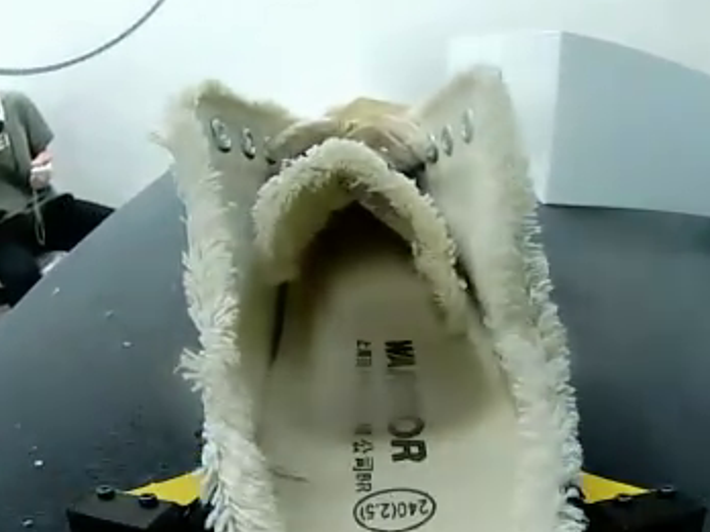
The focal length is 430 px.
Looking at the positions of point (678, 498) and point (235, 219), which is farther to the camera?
point (235, 219)

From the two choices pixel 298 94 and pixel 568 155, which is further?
pixel 298 94

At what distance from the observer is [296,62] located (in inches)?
53.34

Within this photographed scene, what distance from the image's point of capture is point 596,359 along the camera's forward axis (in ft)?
0.50

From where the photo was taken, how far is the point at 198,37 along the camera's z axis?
1.29 metres

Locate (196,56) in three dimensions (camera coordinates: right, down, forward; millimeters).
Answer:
(-562, -750, 1321)

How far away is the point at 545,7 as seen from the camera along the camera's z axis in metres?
1.19

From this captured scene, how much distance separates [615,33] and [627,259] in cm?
150.3

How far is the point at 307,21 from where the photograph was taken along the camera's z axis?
1289 millimetres

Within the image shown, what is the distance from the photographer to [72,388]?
147 millimetres

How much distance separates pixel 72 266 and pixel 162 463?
0.671ft

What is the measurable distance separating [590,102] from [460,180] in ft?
0.78

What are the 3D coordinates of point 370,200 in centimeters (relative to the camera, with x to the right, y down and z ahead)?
(0.4, -1.8, 11.8)

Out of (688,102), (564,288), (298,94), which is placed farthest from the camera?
(298,94)

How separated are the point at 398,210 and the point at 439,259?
0.73 inches

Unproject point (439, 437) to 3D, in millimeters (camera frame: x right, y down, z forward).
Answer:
(20, 41, 95)

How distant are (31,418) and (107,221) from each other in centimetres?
24.2

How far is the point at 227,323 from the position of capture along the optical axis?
3.31 inches

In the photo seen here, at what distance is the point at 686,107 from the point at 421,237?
0.33 metres

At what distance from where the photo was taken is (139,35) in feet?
4.12

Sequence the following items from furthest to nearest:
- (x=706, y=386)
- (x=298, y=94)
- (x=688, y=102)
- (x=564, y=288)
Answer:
(x=298, y=94)
(x=688, y=102)
(x=564, y=288)
(x=706, y=386)

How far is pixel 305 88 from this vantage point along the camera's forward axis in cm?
139.7

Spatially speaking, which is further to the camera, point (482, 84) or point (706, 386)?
point (706, 386)
